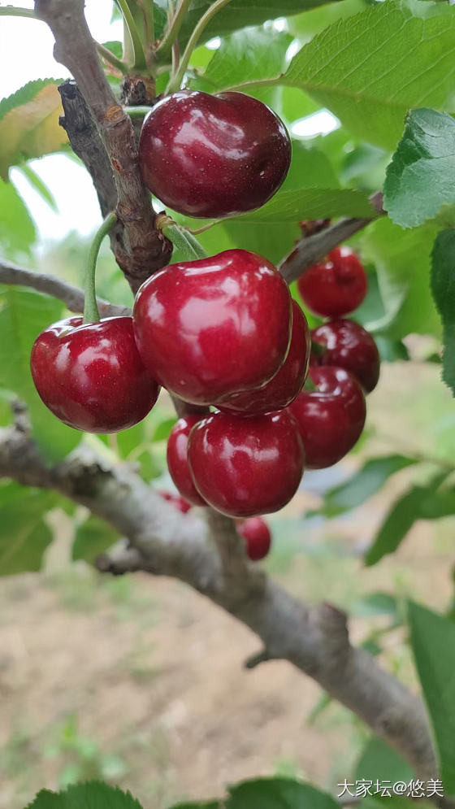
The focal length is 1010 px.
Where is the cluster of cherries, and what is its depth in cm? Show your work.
Pixel: (223, 332)
Edge pixels: (200, 94), (252, 556)
Apparent size = sqrt((252 - 200)^2 + (556 - 94)^2) = 465 px
Actual size: about 8.0 cm
Distance = focal length * actual size / apparent size = 1010 * 8.0 / 465 = 17.4 cm
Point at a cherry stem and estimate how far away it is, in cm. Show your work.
Pixel: (92, 268)
Edge pixels: (85, 322), (111, 211)
Apparent size = sqrt((111 - 85)^2 + (322 - 211)^2) = 114 px
Actual size: about 2.0 cm
Distance = focal length * actual size / apparent size = 1010 * 2.0 / 114 = 17.7 cm
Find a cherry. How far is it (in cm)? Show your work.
Pixel: (213, 324)
Edge pixels: (141, 355), (289, 295)
Apparent size = sqrt((289 - 141)^2 + (355 - 295)^2) = 160 px
Actual size: about 2.6 cm
Distance = focal length * actual size / apparent size = 1010 * 2.6 / 160 = 16.4 cm
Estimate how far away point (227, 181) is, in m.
0.172
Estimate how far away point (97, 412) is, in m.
0.177
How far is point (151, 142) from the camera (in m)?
0.168
